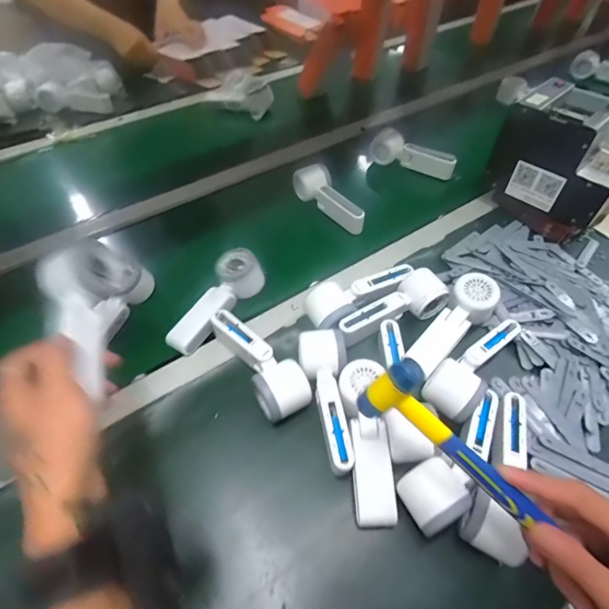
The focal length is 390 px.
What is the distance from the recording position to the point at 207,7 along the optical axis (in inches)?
57.38

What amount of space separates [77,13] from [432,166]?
2.938ft

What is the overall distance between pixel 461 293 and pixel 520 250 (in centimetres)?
18.6

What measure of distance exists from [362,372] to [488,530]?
0.185 metres

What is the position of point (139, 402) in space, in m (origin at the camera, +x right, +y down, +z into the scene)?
(-0.196, 0.117, 0.463)

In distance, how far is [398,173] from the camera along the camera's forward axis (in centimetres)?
77.7

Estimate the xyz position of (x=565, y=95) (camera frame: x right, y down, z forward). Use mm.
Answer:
(415, -332, 618)

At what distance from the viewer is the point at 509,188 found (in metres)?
0.640

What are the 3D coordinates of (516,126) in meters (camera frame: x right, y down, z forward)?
(0.315, -0.264, 0.576)

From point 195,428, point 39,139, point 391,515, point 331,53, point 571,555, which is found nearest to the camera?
point 571,555

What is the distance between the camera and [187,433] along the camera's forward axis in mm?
450

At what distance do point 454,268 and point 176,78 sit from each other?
869 mm

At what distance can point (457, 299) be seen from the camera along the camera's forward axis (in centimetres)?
50.9

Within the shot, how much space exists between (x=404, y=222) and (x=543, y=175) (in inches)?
11.08

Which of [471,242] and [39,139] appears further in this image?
[39,139]

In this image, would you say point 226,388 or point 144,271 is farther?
point 144,271

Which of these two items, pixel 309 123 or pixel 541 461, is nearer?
pixel 541 461

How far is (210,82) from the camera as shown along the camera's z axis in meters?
0.995

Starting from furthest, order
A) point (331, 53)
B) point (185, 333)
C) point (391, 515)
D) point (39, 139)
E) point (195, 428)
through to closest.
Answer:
point (331, 53) > point (39, 139) > point (185, 333) > point (195, 428) > point (391, 515)

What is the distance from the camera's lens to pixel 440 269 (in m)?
0.602

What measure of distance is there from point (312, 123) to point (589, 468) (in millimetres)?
955

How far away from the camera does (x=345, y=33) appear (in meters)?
0.949

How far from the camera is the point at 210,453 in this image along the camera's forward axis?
0.442 m
